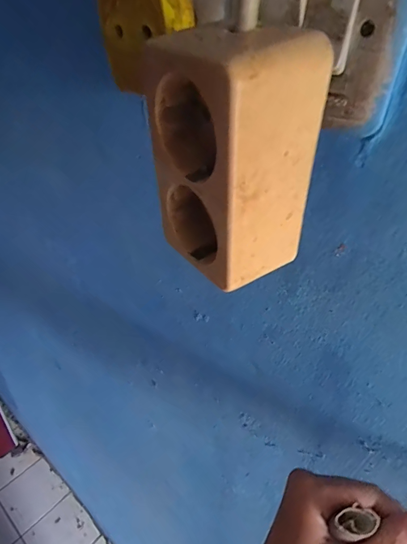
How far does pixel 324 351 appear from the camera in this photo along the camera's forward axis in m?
0.23

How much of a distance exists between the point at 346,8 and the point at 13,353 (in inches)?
52.55

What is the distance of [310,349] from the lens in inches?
9.50

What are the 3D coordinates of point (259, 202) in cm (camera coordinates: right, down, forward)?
(2.1, -2.6, 13.1)

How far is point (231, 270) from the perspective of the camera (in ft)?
0.48

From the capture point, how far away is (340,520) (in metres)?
0.21

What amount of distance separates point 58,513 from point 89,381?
496mm

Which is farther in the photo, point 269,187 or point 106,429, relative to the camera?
point 106,429

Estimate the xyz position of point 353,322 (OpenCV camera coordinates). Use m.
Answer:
(0.091, 0.031, 0.210)

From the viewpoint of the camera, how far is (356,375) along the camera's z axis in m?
0.22

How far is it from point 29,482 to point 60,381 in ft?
1.51

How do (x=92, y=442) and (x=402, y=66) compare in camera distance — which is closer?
(x=402, y=66)

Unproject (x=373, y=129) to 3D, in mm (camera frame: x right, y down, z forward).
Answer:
(76, -64, 156)

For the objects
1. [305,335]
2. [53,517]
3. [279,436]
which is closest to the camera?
[305,335]

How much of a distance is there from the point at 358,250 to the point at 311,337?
74 millimetres

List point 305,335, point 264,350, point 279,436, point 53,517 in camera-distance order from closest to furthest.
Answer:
point 305,335
point 264,350
point 279,436
point 53,517

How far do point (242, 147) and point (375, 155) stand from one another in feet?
0.29

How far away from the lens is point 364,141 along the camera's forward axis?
0.534 feet

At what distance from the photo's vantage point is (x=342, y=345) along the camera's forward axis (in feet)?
0.73

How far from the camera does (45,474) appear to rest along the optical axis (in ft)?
4.52

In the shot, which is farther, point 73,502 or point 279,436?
point 73,502

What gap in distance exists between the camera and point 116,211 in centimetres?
77.1

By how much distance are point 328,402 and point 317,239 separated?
126mm
